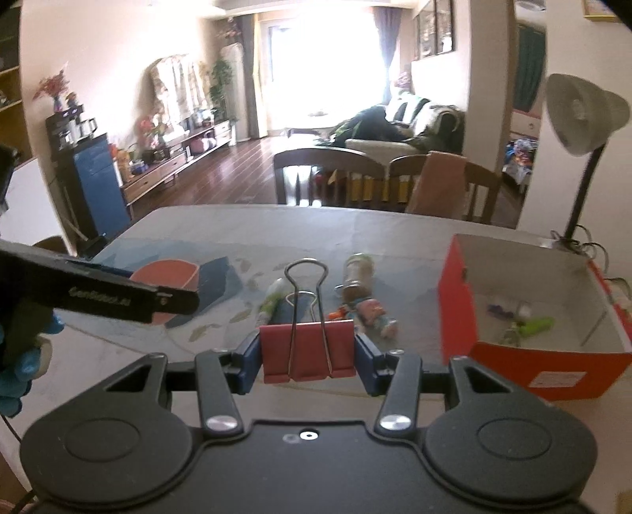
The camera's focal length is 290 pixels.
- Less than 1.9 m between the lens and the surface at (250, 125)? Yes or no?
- No.
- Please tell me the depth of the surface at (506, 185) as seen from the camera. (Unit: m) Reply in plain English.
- In camera coordinates, the surface at (506, 185) has a depth of 2.77 m.
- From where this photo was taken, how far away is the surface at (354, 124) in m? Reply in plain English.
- In camera coordinates, the surface at (354, 124) has a depth of 2.07 m.
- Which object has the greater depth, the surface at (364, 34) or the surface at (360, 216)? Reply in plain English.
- When the surface at (364, 34) and the surface at (360, 216) are compared by camera distance, the farther is the surface at (364, 34).
